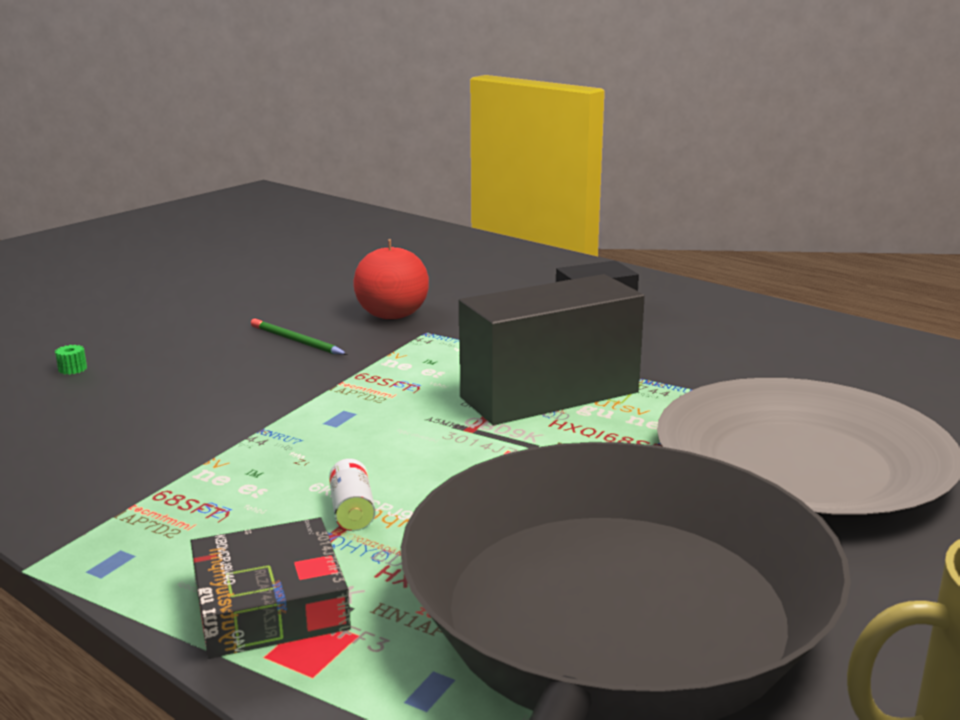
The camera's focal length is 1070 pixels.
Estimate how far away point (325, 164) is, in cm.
391.0
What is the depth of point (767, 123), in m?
3.749
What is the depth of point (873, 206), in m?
3.839
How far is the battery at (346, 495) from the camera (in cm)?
68.6
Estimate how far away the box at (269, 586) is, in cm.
56.4
